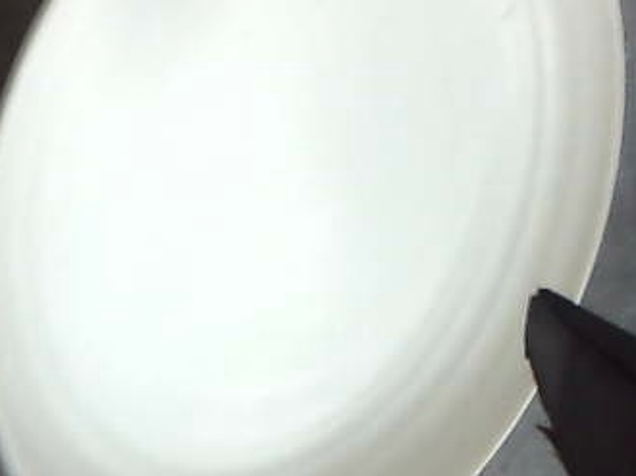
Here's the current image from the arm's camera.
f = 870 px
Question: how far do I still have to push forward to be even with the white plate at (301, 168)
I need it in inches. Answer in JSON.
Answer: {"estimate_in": 4.3}

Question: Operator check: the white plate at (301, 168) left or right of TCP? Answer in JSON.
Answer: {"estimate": "right"}

